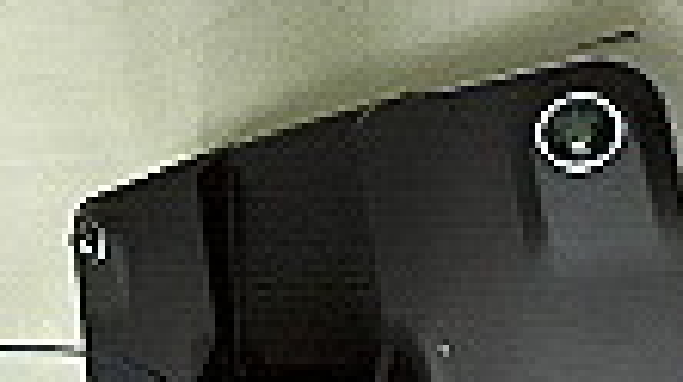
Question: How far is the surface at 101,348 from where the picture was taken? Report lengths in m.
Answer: 0.654 m.

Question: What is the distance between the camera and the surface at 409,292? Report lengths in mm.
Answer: 455 mm.

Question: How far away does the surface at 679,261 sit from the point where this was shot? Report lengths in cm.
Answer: 37.5 cm.

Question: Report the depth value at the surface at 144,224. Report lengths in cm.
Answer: 62.3 cm.

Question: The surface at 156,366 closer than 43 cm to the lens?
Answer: No.

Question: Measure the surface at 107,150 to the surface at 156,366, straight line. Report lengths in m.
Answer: 0.571 m.

